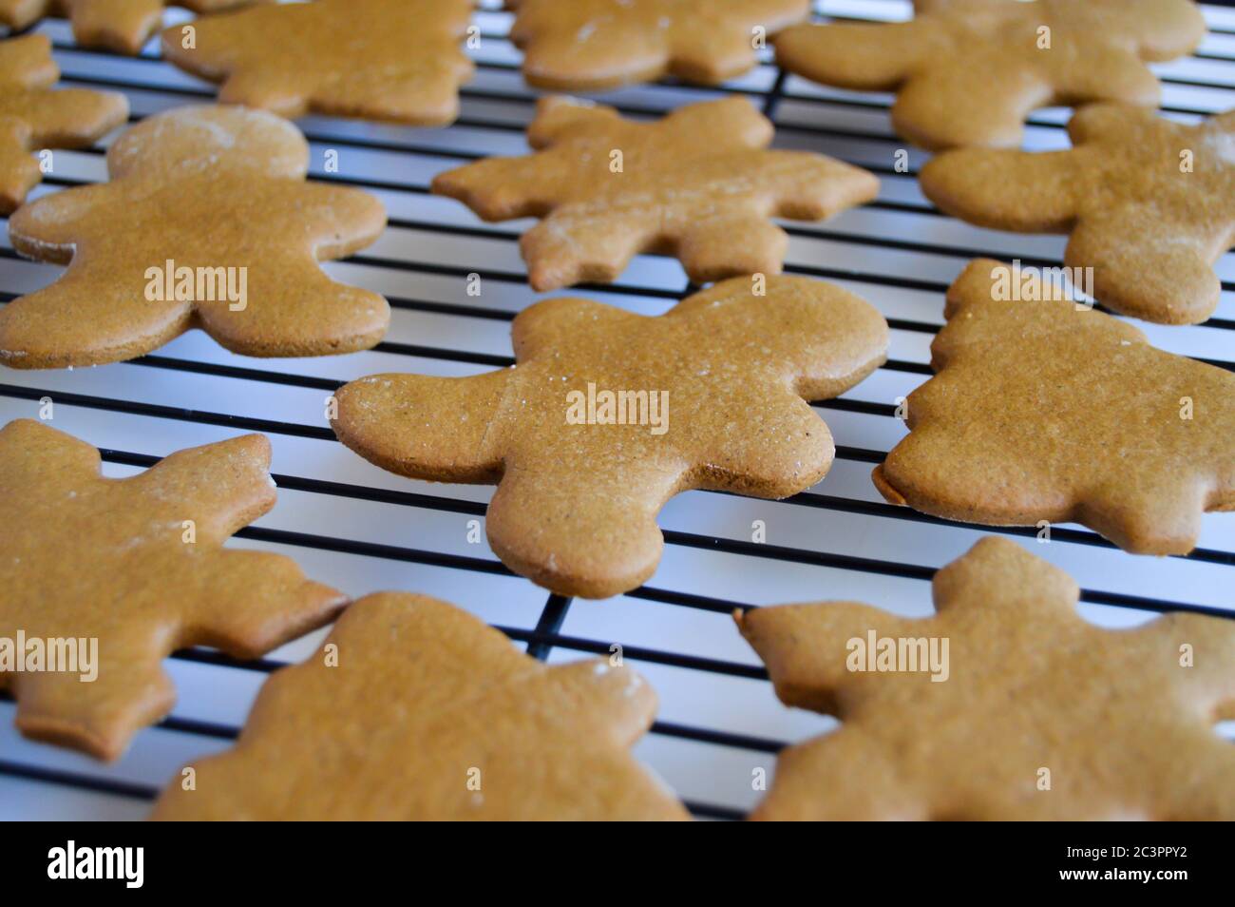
How wide do my fingers need to spread to hold the cookie leg seen at (580, 526)? Answer in cm. Just the number.
2.4

Looking at this picture, how long is the cookie head seen at (209, 144)? Answer in cm. Just the number.
3.6

What size is the cookie arm seen at (425, 424) along its longest edge? Answer in cm. Just the number.
2.5

How far is the cookie leg seen at (580, 526) from the cookie head seen at (209, 144)? Answer in cm. Just the number.
12.2

checking depth order, the cookie head seen at (209, 144) or the cookie arm seen at (425, 424) nearer the camera?
cookie arm

